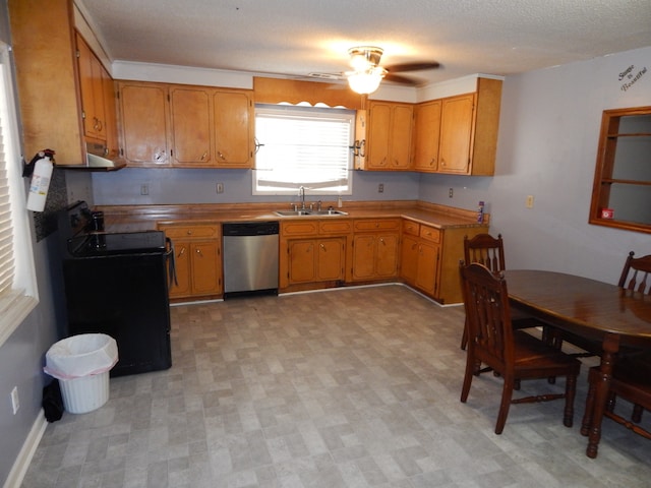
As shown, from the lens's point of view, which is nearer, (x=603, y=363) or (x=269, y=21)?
(x=603, y=363)

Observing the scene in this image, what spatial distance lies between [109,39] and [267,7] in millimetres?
1587

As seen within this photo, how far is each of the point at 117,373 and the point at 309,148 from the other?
332cm

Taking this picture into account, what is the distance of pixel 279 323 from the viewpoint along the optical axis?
13.0ft

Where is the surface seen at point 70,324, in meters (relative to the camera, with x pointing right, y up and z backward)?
(-1.70, -0.54, -2.82)

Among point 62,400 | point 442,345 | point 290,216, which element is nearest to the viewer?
point 62,400

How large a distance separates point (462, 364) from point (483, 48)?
2437 millimetres

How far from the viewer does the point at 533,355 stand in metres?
2.44

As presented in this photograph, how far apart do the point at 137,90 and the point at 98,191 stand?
113cm

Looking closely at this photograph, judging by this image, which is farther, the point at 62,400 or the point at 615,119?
the point at 615,119

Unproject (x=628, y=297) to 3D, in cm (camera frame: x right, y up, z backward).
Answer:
(187, -33, -261)

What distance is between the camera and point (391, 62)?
3799 millimetres

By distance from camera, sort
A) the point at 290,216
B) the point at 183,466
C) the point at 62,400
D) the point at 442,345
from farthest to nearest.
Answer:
the point at 290,216
the point at 442,345
the point at 62,400
the point at 183,466

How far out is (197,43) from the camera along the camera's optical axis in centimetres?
337

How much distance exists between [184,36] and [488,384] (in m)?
3.38

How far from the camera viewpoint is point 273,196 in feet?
16.9

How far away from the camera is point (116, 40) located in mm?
3346

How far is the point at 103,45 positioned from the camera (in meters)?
3.42

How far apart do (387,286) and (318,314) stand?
129 centimetres

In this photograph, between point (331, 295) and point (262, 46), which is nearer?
point (262, 46)

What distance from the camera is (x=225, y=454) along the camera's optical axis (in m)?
2.21

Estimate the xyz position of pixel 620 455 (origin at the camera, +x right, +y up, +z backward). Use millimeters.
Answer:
(1590, -1141, -2277)

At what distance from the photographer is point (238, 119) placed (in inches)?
180
